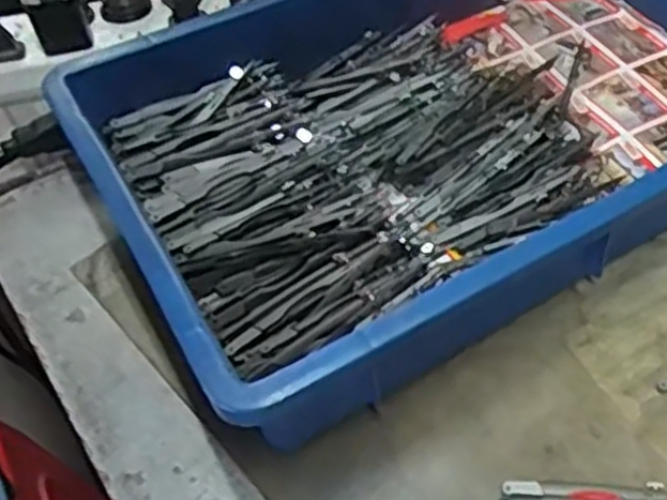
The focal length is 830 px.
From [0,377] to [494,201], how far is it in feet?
3.265

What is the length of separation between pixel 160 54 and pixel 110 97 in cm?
4.1

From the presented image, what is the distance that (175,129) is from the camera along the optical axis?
53.6 centimetres

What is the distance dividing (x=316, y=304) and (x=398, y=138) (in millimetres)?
153

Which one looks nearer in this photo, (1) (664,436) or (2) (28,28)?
(1) (664,436)

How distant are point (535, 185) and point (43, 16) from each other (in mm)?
350

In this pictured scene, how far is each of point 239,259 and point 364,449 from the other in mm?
124

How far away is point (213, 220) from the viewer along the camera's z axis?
48.2 cm

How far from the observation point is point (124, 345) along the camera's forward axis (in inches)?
19.14

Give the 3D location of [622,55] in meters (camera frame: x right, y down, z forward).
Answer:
(0.218, -0.148, 0.592)

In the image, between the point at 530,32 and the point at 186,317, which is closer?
the point at 186,317

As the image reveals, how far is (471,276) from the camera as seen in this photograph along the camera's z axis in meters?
0.389

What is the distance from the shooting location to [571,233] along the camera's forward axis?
40.2 cm

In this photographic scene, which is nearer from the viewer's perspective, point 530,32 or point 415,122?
point 415,122

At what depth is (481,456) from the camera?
0.411 metres

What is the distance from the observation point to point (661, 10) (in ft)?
1.947

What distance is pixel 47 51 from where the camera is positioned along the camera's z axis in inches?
24.43

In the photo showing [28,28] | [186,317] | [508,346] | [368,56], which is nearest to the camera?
[186,317]

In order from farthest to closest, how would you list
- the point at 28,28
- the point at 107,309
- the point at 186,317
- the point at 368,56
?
the point at 28,28
the point at 368,56
the point at 107,309
the point at 186,317

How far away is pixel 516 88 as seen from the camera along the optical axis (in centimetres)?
54.8

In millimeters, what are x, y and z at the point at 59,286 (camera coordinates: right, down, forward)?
(-156, 20, 527)

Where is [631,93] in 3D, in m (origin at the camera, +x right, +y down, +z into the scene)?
(0.214, -0.113, 0.565)

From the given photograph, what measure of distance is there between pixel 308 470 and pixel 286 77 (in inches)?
10.57
